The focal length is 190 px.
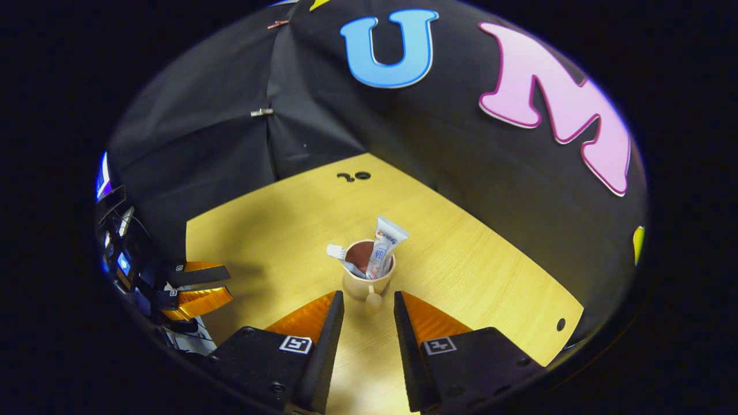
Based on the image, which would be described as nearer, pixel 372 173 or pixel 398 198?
pixel 398 198

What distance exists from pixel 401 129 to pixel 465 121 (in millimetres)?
206

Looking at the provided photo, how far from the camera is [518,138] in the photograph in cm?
23.3

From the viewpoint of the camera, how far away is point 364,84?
41.5 cm

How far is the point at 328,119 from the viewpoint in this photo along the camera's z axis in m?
0.642

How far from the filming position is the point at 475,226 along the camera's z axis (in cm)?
44.3

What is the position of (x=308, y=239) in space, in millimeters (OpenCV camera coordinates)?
(-144, 71, 407)

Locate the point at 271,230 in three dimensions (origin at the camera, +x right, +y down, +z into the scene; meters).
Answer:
(-0.251, 0.053, 0.420)

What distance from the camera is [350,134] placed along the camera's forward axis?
0.665m

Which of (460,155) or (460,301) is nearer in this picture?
(460,301)

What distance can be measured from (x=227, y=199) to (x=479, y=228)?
3.748ft

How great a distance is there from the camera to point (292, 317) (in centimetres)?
9.6

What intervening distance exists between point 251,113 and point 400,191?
78.9 cm

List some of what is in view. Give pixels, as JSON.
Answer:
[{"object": "cup", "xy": [363, 282]}]

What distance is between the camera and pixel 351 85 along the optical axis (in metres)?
0.450

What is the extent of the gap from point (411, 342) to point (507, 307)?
36.2 centimetres

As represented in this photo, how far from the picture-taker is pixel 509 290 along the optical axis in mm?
292

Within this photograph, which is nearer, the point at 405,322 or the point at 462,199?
the point at 405,322
